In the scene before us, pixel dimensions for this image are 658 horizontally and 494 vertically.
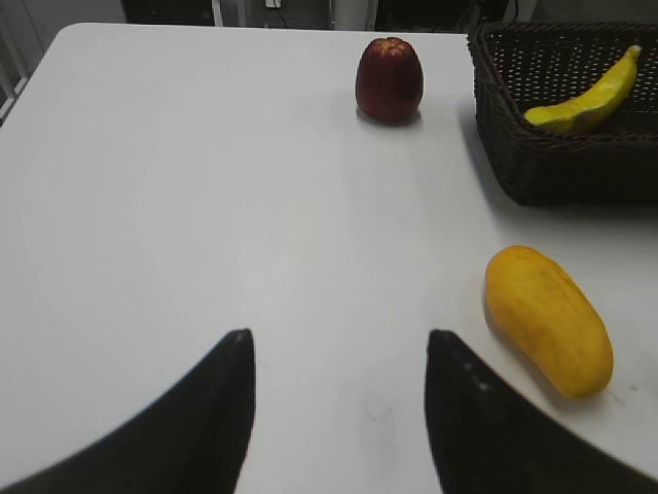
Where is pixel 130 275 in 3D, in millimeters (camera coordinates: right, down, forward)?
(-165, 35, 414)

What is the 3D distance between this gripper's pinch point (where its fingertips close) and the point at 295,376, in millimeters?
258

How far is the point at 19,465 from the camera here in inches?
12.65

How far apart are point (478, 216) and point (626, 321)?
5.74 inches

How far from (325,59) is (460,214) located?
11.02 inches

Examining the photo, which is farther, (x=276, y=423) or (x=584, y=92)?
(x=584, y=92)

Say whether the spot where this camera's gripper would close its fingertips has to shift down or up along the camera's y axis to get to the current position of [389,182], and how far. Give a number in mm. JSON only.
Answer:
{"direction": "up", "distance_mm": 81}

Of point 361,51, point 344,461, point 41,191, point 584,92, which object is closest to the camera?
point 344,461

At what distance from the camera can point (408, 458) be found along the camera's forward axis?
0.34 metres

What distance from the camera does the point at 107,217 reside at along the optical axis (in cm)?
45.1

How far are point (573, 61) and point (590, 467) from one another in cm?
54.9

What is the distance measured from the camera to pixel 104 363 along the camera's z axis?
36.6 centimetres

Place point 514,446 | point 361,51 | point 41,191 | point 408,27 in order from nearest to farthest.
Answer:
1. point 514,446
2. point 41,191
3. point 361,51
4. point 408,27

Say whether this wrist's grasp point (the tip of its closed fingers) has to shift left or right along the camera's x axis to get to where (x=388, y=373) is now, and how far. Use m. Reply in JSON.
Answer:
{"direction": "right", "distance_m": 0.039}

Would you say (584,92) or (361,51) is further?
(361,51)

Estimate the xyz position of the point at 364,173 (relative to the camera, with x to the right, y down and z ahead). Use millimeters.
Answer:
(32, -58, 501)

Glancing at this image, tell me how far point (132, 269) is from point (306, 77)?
310 millimetres

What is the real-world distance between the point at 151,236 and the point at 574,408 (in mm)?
359

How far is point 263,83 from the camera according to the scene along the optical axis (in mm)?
586

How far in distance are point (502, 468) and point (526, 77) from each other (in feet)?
1.75

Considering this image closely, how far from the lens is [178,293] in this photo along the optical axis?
1.328 ft

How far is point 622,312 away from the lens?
1.352 feet

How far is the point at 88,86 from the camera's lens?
0.57 metres

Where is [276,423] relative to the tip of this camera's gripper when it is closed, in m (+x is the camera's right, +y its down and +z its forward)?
(-0.041, 0.098, 0.225)

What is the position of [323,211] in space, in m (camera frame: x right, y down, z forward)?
(-0.008, -0.019, 0.467)

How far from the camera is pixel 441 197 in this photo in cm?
48.4

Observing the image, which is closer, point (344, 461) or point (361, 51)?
point (344, 461)
